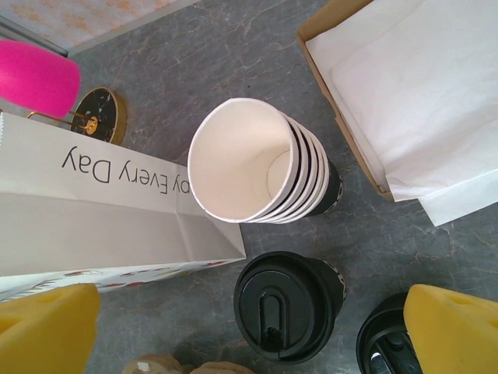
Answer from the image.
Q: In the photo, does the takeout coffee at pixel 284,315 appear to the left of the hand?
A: no
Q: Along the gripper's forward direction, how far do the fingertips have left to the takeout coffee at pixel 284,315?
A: 0.098 m
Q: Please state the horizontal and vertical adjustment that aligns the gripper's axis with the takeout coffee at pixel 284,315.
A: right 0.025 m, then down 0.122 m
